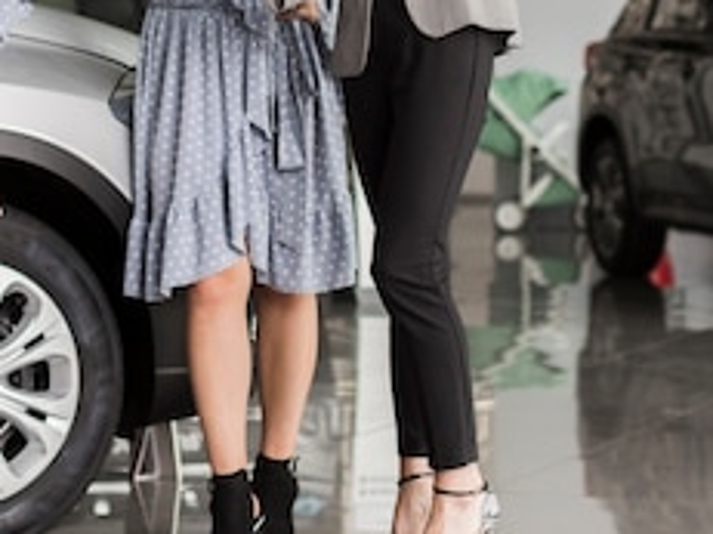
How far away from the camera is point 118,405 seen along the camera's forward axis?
203 inches

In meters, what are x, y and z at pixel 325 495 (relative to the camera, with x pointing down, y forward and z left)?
(0.49, 6.02, 0.07)

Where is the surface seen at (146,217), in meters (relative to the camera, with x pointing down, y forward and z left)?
(-0.09, 5.10, 0.38)

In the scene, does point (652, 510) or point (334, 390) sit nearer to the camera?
point (652, 510)

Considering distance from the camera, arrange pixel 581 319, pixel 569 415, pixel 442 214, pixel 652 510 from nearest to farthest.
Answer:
pixel 442 214, pixel 652 510, pixel 569 415, pixel 581 319

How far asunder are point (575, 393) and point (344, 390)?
0.65m

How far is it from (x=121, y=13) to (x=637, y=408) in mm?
1796

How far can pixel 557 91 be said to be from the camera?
50.0 feet

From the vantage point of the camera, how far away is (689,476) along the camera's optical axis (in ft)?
20.8

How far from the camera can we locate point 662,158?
11422mm

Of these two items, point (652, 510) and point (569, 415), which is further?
point (569, 415)

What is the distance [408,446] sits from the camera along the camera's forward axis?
5111 millimetres

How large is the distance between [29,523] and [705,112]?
6.28 metres

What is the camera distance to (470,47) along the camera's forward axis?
4818 millimetres

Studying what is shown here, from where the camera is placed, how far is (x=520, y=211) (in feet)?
47.2

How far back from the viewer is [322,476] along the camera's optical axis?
631 cm

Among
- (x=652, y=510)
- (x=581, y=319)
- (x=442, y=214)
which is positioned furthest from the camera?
(x=581, y=319)

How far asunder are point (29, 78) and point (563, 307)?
235 inches

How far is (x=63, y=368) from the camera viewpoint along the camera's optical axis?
5067 mm

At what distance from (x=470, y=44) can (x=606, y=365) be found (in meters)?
3.98

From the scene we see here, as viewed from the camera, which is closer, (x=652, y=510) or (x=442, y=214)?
(x=442, y=214)

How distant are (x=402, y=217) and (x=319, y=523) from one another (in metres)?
1.01

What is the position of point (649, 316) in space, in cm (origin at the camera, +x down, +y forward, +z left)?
(18, 1043, -108)
